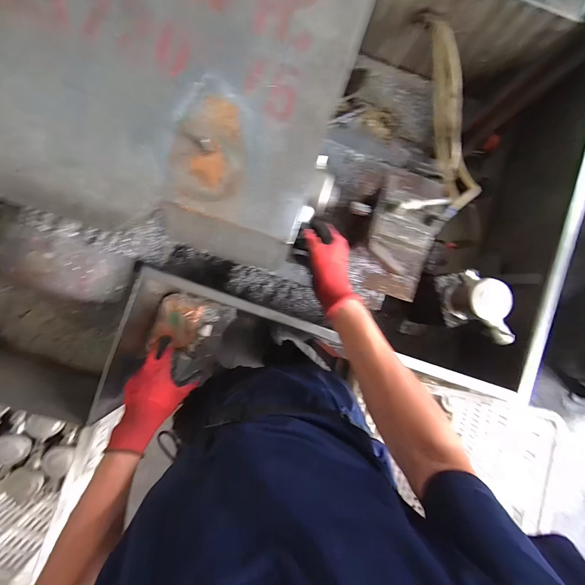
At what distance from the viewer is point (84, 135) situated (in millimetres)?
327

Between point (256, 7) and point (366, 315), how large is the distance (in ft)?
1.249

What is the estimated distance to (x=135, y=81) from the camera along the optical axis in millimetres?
316

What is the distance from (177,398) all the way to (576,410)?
7.405 feet

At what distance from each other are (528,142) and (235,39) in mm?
770

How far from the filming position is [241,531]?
0.233 metres

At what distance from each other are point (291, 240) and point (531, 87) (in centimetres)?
49.6

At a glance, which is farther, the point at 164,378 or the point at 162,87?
the point at 164,378

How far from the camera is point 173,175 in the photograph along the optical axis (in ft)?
1.136

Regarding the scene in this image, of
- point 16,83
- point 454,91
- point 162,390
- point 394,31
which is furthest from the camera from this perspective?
point 394,31

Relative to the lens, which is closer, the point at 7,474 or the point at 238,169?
the point at 238,169

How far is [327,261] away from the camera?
0.414m

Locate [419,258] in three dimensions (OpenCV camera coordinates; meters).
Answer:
(0.252, -0.068, 0.565)

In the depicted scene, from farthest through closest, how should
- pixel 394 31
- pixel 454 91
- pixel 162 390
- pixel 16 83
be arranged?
pixel 394 31
pixel 454 91
pixel 162 390
pixel 16 83

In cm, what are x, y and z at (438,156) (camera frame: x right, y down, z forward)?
(29.5, -27.5, 57.3)

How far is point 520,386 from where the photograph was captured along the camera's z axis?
1.734ft

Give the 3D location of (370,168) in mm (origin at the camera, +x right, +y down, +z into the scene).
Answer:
(152, -242, 553)

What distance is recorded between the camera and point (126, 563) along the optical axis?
0.843 ft

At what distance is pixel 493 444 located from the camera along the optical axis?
0.740m

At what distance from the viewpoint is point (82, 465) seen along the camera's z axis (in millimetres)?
524

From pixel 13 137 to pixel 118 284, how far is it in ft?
0.684

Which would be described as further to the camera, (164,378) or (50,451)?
(50,451)

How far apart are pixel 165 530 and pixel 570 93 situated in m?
1.013
